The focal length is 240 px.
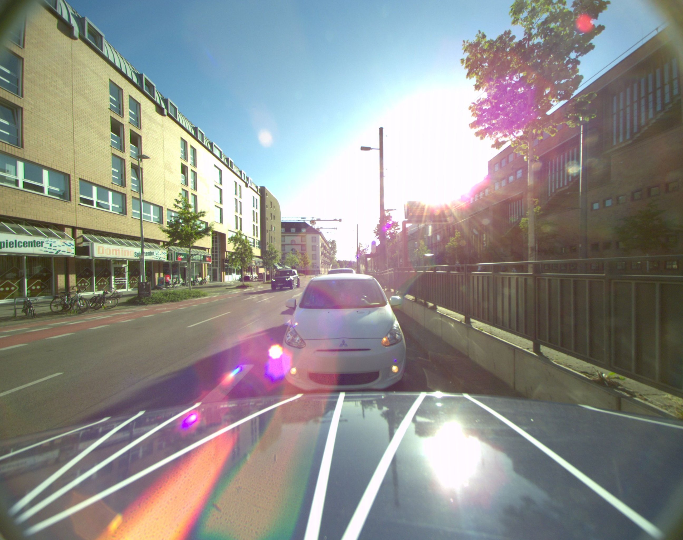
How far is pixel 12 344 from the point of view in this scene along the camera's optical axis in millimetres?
6470

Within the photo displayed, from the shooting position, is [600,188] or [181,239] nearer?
[181,239]

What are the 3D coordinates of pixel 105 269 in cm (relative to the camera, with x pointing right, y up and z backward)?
(-1828, 22, -1850)

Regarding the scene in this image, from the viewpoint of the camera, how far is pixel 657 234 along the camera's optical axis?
729 inches

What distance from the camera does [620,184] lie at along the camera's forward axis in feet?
76.4

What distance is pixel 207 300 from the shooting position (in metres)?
16.1

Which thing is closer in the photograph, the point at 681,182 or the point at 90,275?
the point at 90,275

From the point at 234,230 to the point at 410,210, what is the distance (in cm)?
3558

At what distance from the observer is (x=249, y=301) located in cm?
1444

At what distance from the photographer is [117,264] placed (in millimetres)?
19555

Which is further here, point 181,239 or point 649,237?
point 649,237

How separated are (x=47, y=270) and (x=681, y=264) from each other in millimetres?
45488

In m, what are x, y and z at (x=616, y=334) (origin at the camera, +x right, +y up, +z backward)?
(1.98, -0.45, -1.74)

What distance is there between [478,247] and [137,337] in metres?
57.5

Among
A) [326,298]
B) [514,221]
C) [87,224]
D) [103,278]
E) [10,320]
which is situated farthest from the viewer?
[514,221]

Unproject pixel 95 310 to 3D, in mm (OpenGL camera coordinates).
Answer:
(-12252, -1876, -11885)

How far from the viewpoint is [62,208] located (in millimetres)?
14889

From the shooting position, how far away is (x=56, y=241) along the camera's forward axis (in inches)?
556

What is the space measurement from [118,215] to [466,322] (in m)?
24.8

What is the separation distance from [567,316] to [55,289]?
24.1 meters

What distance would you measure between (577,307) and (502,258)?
43.2 meters

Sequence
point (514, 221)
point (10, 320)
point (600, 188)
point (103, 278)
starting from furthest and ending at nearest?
point (514, 221) > point (600, 188) > point (103, 278) > point (10, 320)

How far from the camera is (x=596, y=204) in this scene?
26.6m
